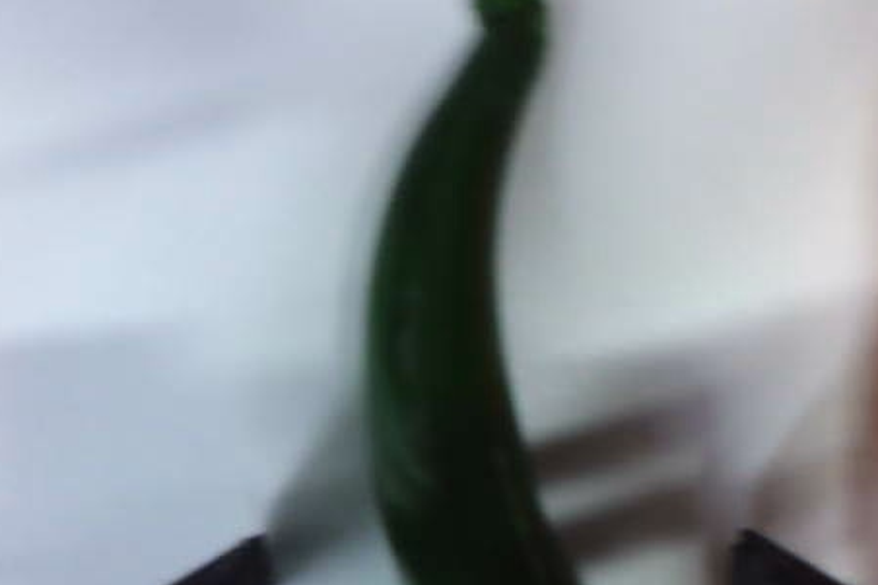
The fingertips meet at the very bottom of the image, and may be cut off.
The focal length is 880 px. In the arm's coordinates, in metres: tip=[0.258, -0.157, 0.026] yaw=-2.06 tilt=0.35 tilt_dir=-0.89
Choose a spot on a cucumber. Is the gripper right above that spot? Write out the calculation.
Cucumber: at (455, 424)
Going straight down, the gripper lands at: (497, 564)
Error right in the image ~ -0.009 m
Error up in the image ~ 0.023 m
Image right, in the arm's axes = (cos(yaw), sin(yaw)) = (cos(-2.06), sin(-2.06)) = (-0.470, -0.883)
Image up, in the arm's axes = (-sin(yaw), cos(yaw)) = (0.883, -0.470)
Move = error right * image right + error up * image up = -0.009 * (-0.470, -0.883) + 0.023 * (0.883, -0.470) = (0.025, -0.003) m
Target = tip + move = (0.258, -0.157) + (0.025, -0.003) = (0.283, -0.160) m
Distance to move = sqrt(0.025**2 + (-0.003)**2) = 0.025 m
Lined up (within 0.02 m)? 0.025 >= 0.02, so no
